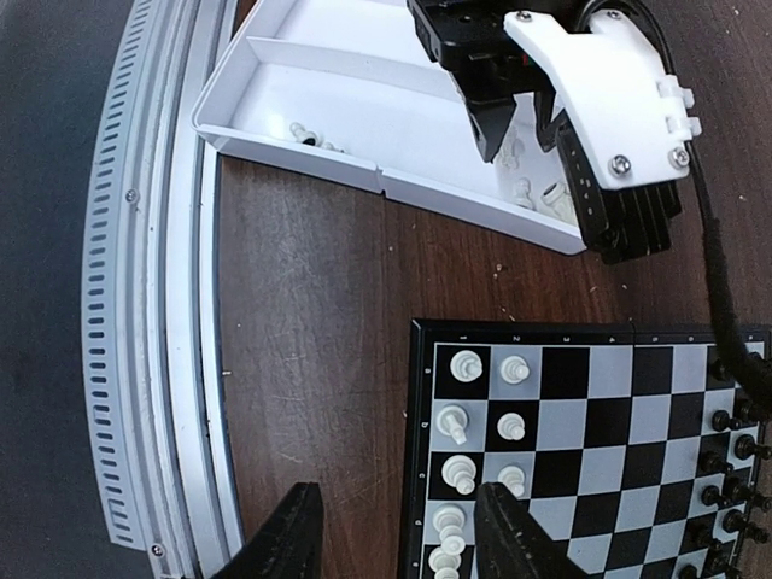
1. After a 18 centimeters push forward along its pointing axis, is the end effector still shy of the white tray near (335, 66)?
yes
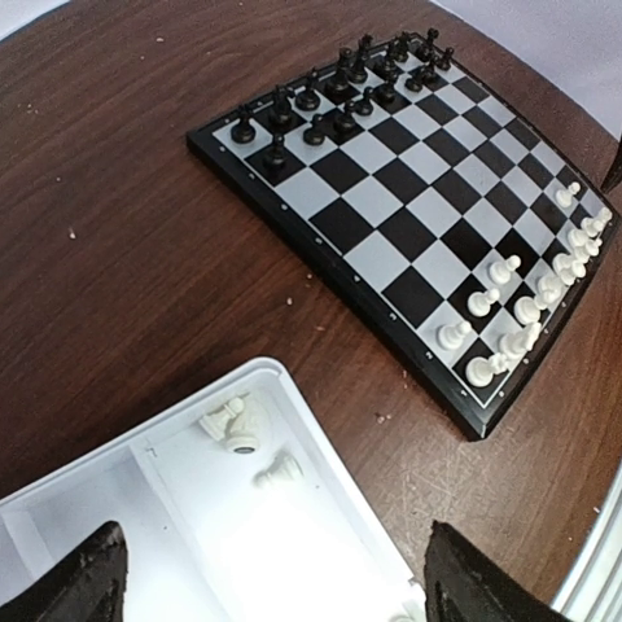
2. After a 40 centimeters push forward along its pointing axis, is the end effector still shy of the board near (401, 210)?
no
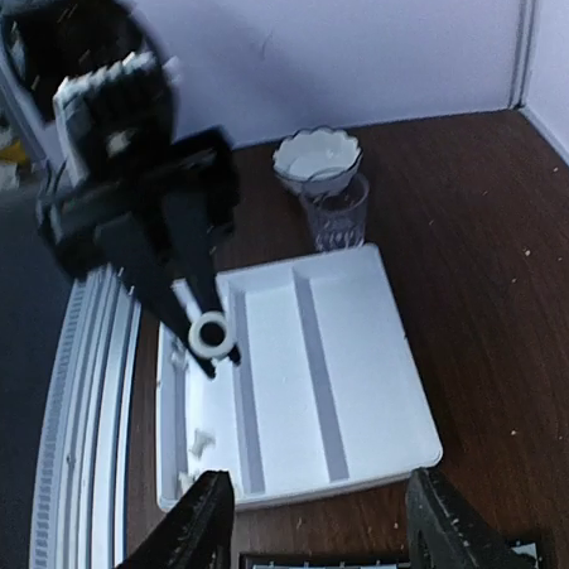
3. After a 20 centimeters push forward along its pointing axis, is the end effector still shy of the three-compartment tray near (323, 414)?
yes
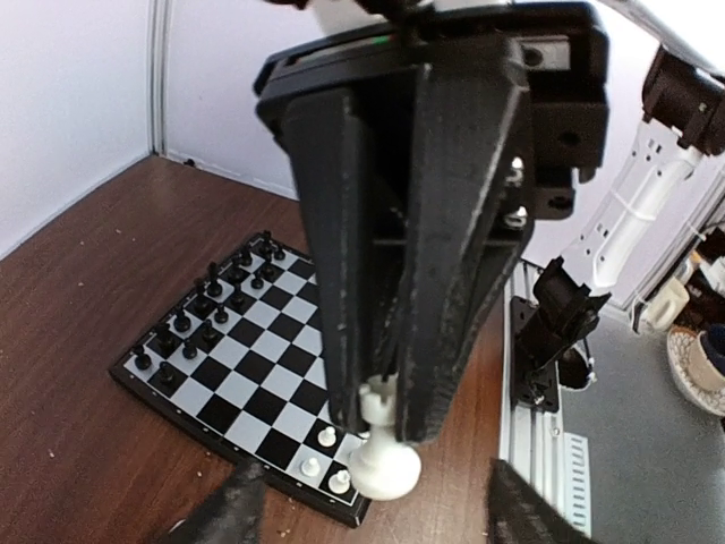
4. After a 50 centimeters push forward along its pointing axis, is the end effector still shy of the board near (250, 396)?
no
